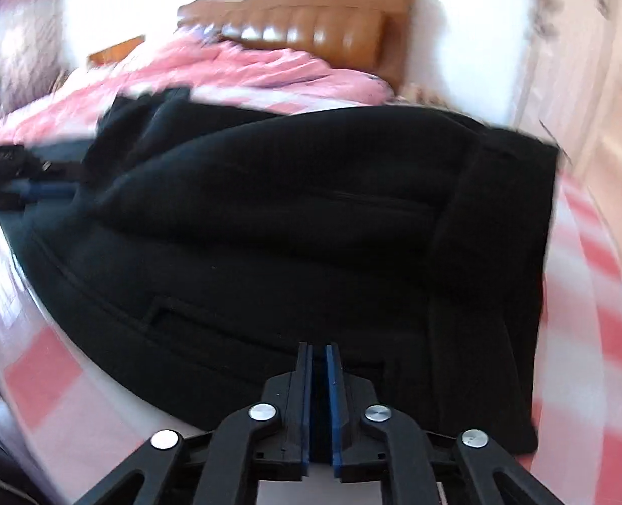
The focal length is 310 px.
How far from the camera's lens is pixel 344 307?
152 millimetres

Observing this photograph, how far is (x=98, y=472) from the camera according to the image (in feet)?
0.300

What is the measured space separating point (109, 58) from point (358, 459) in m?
3.907

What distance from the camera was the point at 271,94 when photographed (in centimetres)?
52.9

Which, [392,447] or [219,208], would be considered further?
[219,208]

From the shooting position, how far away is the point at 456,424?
107 millimetres

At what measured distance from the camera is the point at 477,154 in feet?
0.478

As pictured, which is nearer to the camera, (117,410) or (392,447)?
(392,447)

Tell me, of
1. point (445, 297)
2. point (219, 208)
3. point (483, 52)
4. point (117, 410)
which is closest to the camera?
point (117, 410)

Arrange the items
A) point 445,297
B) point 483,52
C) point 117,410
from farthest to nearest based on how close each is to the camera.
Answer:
1. point 483,52
2. point 445,297
3. point 117,410

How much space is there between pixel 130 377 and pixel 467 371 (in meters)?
0.163

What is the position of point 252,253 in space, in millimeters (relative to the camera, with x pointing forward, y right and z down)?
(179, -34, 0)

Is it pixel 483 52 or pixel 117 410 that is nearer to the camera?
pixel 117 410

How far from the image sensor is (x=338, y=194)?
175 mm

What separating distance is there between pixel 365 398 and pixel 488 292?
10.8 centimetres

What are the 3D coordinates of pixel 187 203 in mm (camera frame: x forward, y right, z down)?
(182, -77, -31)

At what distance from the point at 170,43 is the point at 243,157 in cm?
185.5

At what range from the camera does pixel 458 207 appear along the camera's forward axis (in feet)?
0.480

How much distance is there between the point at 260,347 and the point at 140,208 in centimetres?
13.0

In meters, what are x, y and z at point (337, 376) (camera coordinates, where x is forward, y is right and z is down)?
(0.089, 0.008, 0.038)

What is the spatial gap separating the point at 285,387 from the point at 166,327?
8.7cm

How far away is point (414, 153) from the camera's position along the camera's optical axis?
0.535 ft

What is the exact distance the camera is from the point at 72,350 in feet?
0.453
